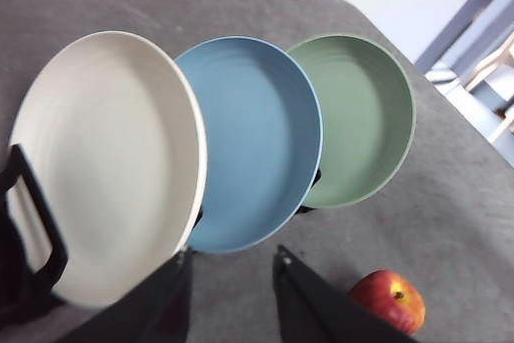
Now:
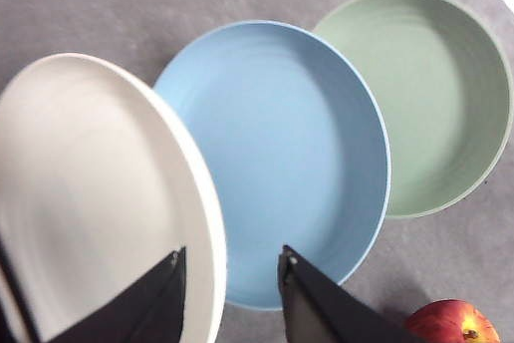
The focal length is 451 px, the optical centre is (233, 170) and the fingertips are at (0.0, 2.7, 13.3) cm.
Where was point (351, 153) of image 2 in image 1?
[296, 134]
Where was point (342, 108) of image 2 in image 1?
[291, 102]
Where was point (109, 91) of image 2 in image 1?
[130, 65]
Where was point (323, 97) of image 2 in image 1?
[278, 95]
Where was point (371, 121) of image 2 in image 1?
[312, 112]
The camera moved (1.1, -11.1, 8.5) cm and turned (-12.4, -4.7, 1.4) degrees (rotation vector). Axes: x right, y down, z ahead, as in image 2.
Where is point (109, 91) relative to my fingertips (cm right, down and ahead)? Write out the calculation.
Match in image 1: (130, 65)
Lens distortion: small
Without the rotation = (130, 65) rotated by (12.4, 4.7, -1.4) degrees = (158, -40)
Disparity in y = -40 − 91 = -131 px
Pixels from centre = -40 − 170 = -210 px
Depth = (focal length × move down − pixels from centre × move ahead) ÷ disparity = (451 × (-11.1) − (-210) × 8.5) ÷ (-131) = (-5006.1 − (-1785)) ÷ (-131) = -3221.1 ÷ (-131) = 24.6 cm
Right of the camera = (x − centre x) × depth ÷ focal length = (109 − 233) × 24.6 ÷ 451 = -6.8 cm
Down from the camera = (y − centre y) × depth ÷ focal length = (91 − 170) × 24.6 ÷ 451 = -4.3 cm
Offset = (right, down, depth) − fingertips = (-6.8, -4.3, 24.6) − (0.0, 2.7, 13.3) = (-6.8, -7.0, 11.3) cm
Is that point where the fingertips would close? no
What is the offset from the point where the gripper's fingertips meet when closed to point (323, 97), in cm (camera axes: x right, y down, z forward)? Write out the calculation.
Match in image 1: (278, 95)
Lens distortion: small
Without the rotation = (278, 95) rotated by (12.4, 4.7, -1.4) degrees = (317, -14)
Disparity in y = -14 − 97 = -111 px
Pixels from centre = -14 − 170 = -184 px
Depth = (focal length × move down − pixels from centre × move ahead) ÷ disparity = (451 × (-11.1) − (-184) × 8.5) ÷ (-111) = (-5006.1 − (-1564)) ÷ (-111) = -3442.1 ÷ (-111) = 31.0 cm
Right of the camera = (x − centre x) × depth ÷ focal length = (323 − 233) × 31.0 ÷ 451 = 6.2 cm
Down from the camera = (y − centre y) × depth ÷ focal length = (97 − 170) × 31.0 ÷ 451 = -5.0 cm
Offset = (right, down, depth) − fingertips = (6.2, -5.0, 31.0) − (0.0, 2.7, 13.3) = (6.2, -7.7, 17.7) cm
Is that point where the fingertips would close? no
